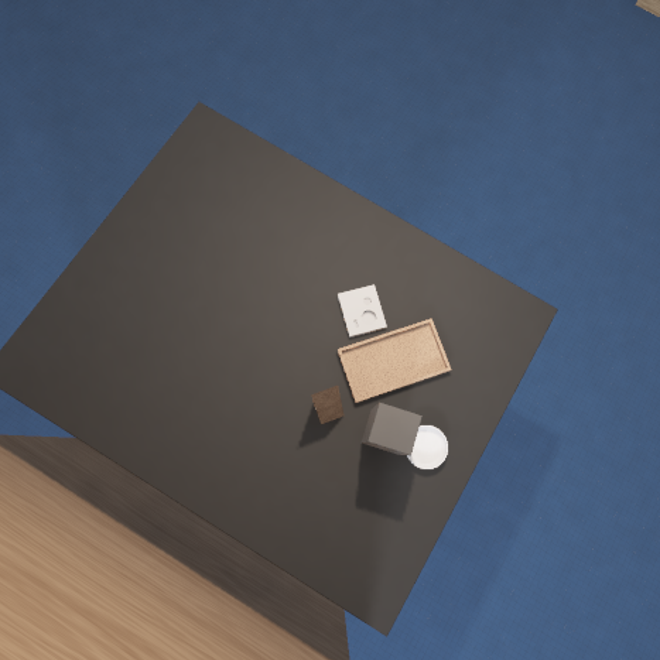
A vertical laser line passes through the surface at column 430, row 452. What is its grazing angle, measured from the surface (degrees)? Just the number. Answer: 89
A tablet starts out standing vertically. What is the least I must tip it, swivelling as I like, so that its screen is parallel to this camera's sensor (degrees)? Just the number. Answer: 77
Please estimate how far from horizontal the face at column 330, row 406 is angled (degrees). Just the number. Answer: 73
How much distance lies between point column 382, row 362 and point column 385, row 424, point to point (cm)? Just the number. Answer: 18.1
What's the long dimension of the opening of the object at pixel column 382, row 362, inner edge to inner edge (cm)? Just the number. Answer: 16.9
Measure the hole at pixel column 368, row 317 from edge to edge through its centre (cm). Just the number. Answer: 2.8
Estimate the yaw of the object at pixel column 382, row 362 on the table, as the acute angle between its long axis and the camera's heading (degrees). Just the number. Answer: 70
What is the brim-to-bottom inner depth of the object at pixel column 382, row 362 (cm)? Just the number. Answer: 1.2
